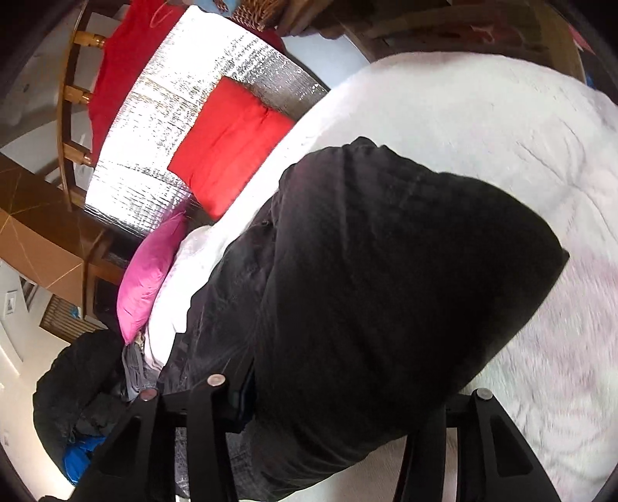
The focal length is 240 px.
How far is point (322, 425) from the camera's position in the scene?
0.072 metres

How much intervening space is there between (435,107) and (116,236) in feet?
4.208

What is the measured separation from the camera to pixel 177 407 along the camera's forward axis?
6.7 centimetres

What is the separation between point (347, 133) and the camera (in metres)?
0.294

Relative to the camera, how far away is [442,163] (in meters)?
0.159

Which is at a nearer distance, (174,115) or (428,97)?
(428,97)

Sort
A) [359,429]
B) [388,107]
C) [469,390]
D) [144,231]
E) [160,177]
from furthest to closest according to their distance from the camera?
[144,231] → [160,177] → [388,107] → [469,390] → [359,429]

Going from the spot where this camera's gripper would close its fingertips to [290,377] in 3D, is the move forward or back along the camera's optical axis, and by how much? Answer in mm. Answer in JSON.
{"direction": "back", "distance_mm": 46}

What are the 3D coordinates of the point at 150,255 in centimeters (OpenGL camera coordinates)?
(-47.9, 4.9, -58.2)

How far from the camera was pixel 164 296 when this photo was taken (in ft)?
1.910

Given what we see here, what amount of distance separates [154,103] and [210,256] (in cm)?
68.3

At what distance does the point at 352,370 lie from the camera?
2.91 inches

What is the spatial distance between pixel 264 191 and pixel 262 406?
41.4cm

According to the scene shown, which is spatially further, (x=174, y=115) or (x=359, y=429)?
(x=174, y=115)

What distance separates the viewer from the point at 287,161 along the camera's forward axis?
0.418 m

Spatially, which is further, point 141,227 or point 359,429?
point 141,227

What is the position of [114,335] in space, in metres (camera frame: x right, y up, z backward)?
(-0.795, -0.257, -0.681)

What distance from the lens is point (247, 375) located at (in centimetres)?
8.7

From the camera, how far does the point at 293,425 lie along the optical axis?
0.076 m

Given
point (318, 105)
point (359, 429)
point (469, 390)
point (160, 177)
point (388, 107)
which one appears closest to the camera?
point (359, 429)

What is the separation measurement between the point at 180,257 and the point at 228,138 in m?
0.397

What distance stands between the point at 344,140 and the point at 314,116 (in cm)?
23.8

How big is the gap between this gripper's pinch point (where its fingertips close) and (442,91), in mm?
293

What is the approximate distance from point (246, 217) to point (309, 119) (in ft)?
0.895

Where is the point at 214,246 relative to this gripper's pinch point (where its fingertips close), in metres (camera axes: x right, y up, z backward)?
(-0.236, 0.096, -0.405)

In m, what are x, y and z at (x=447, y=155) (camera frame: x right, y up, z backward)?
(0.113, 0.098, -0.158)

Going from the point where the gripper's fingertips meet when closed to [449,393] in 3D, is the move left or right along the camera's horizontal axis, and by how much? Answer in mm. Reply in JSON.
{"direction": "right", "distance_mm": 43}
